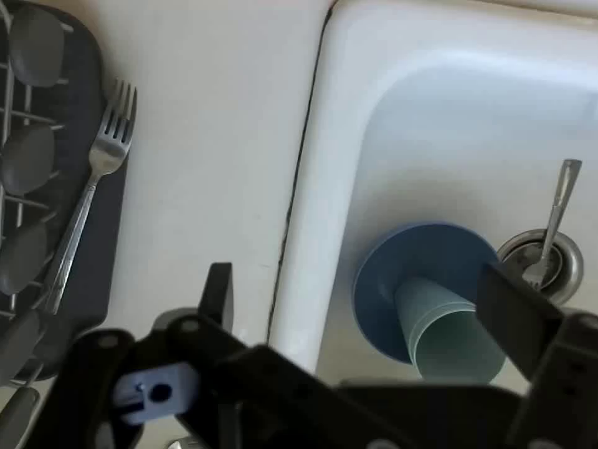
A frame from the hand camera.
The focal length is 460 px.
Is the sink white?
Yes, it's white.
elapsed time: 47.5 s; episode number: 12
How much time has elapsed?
The elapsed time is 47.5 s.
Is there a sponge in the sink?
No, there is no sponge visible in the sink.
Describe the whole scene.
A black gripper reaches in from the bottom of the view over a white counter and sink. In the sink are a blue dish, a light blue-green cup and a metal utensil resting at the drain. On the left, a fork lies on the edge of a dark mat beside a wire rack.
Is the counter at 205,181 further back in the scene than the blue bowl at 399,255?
no
